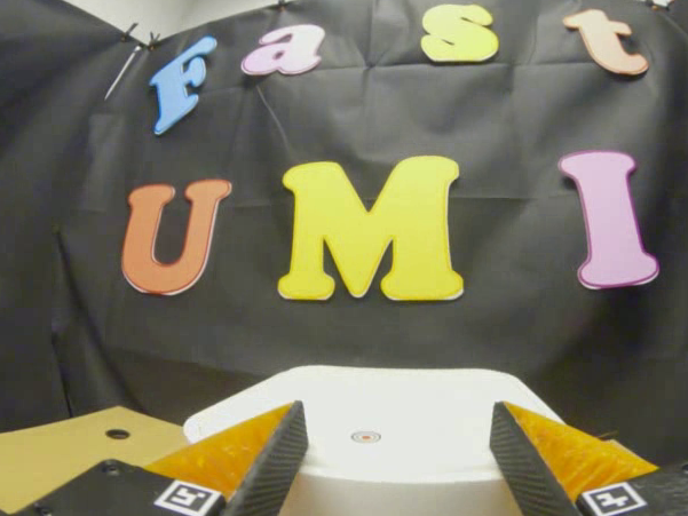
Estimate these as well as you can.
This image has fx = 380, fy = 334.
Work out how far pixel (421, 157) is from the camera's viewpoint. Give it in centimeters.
67 centimeters

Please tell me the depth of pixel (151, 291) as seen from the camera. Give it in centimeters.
77 centimeters

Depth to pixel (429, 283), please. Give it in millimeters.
631 millimeters

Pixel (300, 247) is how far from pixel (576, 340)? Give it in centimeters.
55 centimeters

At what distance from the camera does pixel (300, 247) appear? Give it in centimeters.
70 centimeters

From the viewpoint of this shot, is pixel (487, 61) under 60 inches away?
Yes

